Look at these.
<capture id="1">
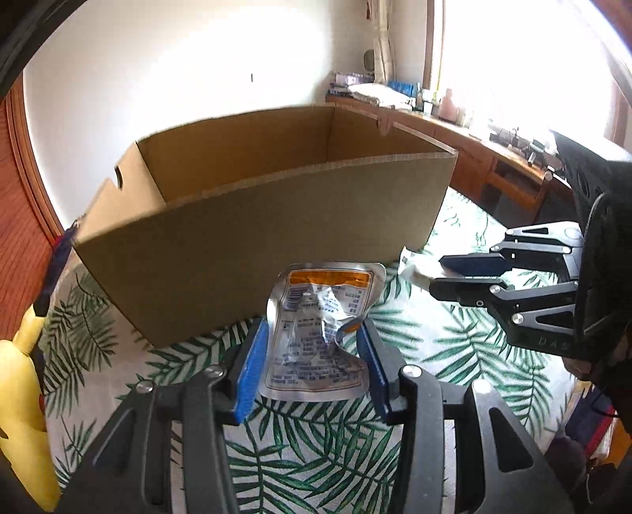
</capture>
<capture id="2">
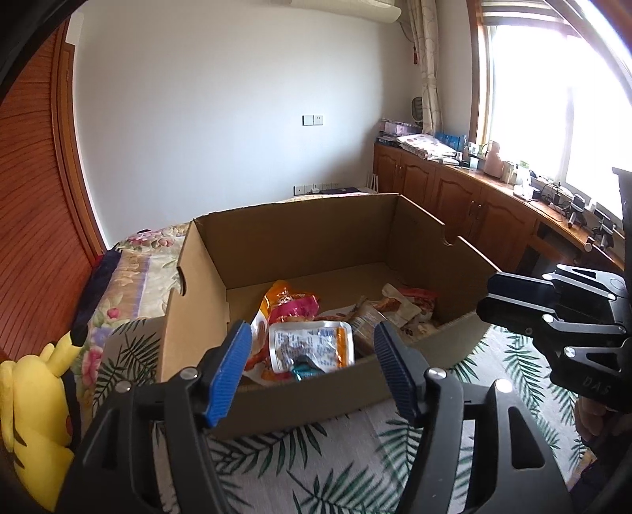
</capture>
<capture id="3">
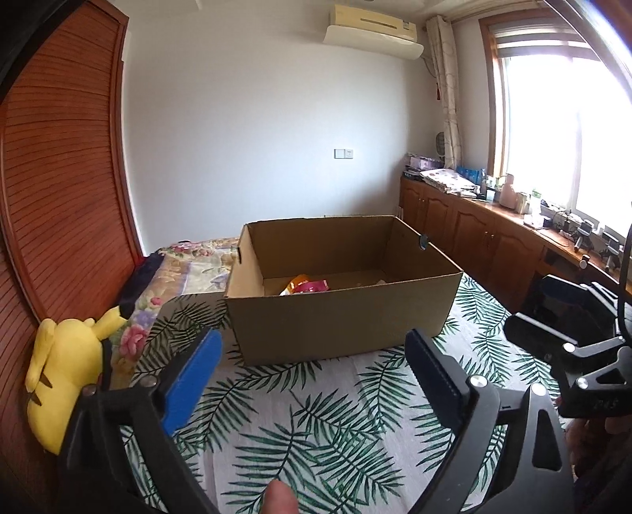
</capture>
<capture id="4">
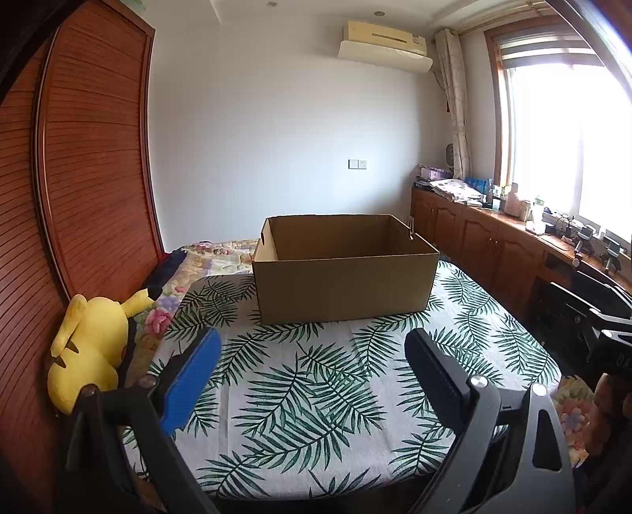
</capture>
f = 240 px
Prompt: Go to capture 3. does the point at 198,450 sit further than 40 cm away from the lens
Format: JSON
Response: {"answer": false}

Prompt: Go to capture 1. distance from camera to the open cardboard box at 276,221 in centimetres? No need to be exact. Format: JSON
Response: {"answer_cm": 14}

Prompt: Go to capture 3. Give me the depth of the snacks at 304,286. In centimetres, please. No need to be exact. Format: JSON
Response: {"answer_cm": 41}

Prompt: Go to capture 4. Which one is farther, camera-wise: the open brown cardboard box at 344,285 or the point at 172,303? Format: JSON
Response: {"answer": "point at 172,303"}

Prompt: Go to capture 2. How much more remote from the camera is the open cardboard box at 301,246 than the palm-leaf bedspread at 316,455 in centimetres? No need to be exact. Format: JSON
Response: {"answer_cm": 18}

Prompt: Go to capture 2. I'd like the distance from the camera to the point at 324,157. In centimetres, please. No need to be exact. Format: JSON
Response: {"answer_cm": 192}

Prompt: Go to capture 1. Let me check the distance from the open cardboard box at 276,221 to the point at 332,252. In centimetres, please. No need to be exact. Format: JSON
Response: {"answer_cm": 6}

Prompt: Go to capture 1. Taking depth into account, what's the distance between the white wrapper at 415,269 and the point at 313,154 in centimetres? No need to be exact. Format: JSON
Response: {"answer_cm": 28}

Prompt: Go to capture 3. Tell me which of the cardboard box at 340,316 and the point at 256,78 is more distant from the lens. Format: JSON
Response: {"answer": "point at 256,78"}

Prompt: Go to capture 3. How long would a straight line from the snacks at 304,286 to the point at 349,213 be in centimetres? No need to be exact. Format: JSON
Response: {"answer_cm": 192}

